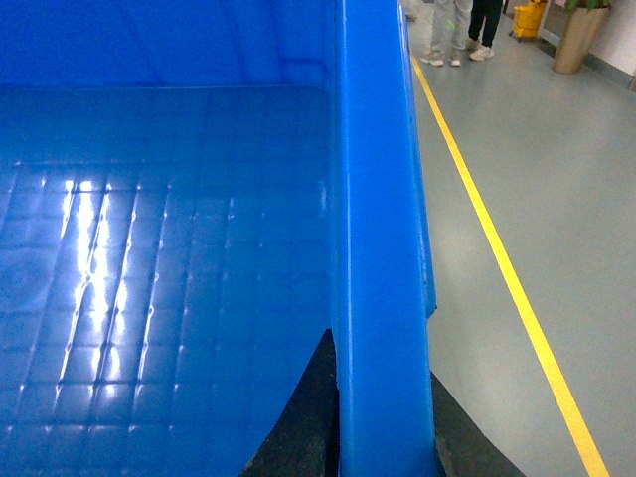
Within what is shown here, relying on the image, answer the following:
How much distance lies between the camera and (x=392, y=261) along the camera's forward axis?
7.5 centimetres

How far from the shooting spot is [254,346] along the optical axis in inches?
8.84

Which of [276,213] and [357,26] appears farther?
[276,213]

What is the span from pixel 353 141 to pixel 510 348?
1.494m

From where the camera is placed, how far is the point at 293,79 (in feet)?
0.914

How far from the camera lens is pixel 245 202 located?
10.22 inches

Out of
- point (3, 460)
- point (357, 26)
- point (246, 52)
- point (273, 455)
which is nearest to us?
point (273, 455)

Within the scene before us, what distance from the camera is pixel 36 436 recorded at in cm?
21.8

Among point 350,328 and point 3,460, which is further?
point 3,460

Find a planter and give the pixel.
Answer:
(577, 34)

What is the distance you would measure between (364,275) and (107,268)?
8.79 inches

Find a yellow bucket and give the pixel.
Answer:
(529, 17)

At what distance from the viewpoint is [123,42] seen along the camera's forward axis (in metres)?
0.282

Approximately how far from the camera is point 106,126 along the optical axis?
280 millimetres

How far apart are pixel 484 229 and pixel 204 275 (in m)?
1.810

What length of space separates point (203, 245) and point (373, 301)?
0.197 m

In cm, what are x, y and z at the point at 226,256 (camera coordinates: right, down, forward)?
(-6.3, 0.6, 24.7)

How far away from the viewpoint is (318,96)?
0.277m

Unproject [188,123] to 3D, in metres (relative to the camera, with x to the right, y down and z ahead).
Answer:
(-0.097, -0.086, 0.277)
